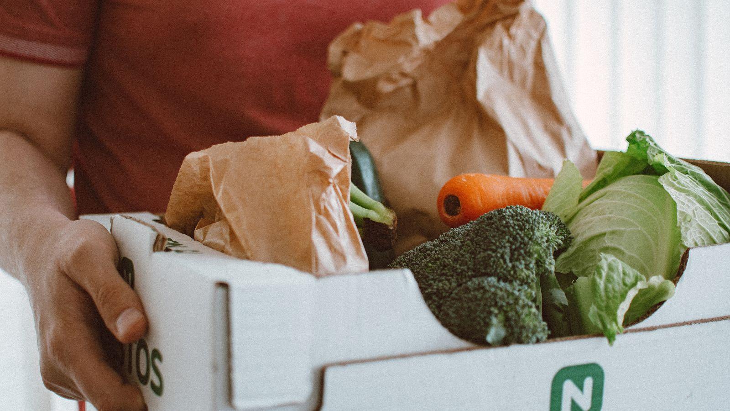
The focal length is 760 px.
**The orange carrot near (488, 196) is how far from the broccoli floret near (493, 258) (centimetres)? Reply in plain English.**
About 24.7cm.

**Quick one: depth of the broccoli floret near (493, 258) (centimetres)? Reply in plain English.**
It's roughly 54.5cm from the lens.

**When you look at this picture and think about how far things are from the camera, which would you say is nearer, the surface at (410, 58) or the surface at (513, 195)? Reply in plain English.**
the surface at (513, 195)

**Say whether the surface at (83, 154) is located less than 200cm from the camera that shot this. Answer yes or no.**
Yes

**The surface at (277, 293) or the orange carrot: which one is nearer the camera? Reply in plain English.**
The surface at (277, 293), it seems.

**how far is it the surface at (83, 154) to the surface at (277, 293)
I need it in centimetres. Reply in plain English.**
Close to 73.5cm.

